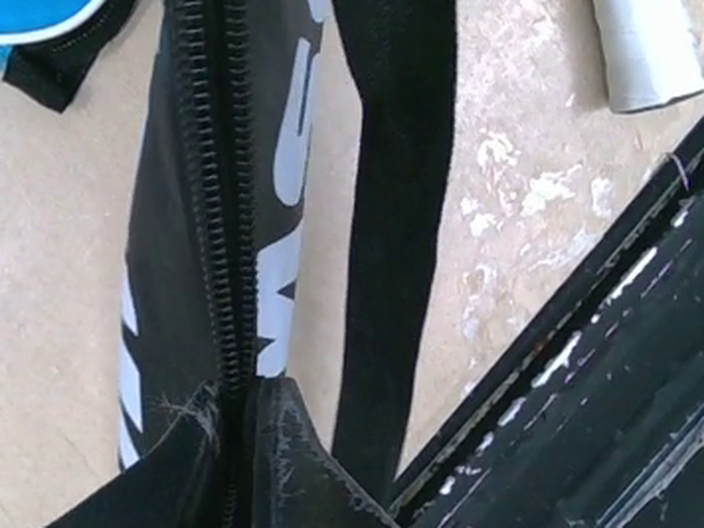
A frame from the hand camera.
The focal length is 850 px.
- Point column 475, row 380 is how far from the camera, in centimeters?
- Somewhere near 31.1 cm.
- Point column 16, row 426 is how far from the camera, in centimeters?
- Somewhere near 27.8 cm.
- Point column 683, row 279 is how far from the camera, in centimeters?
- Somewhere near 31.5 cm.
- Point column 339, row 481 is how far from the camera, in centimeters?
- Somewhere near 9.8 cm.
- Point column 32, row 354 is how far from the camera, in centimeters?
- Somewhere near 27.4 cm.
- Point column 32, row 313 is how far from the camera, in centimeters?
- Somewhere near 27.0 cm.
